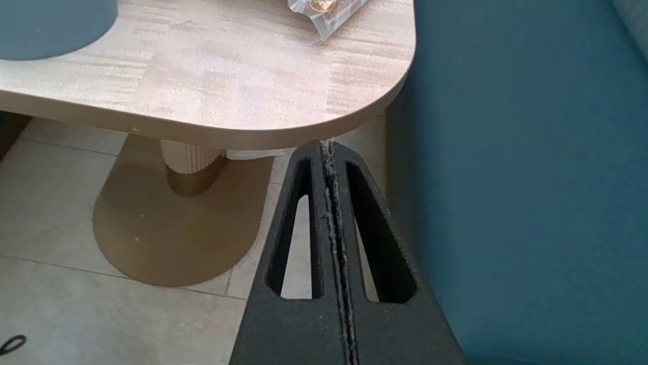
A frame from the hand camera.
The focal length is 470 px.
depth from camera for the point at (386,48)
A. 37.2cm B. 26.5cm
A
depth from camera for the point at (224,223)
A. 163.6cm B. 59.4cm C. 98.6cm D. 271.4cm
C
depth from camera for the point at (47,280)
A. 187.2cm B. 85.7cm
B
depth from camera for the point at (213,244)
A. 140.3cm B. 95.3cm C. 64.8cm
B
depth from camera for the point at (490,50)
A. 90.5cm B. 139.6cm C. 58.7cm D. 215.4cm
A
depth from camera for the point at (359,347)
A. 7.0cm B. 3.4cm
A
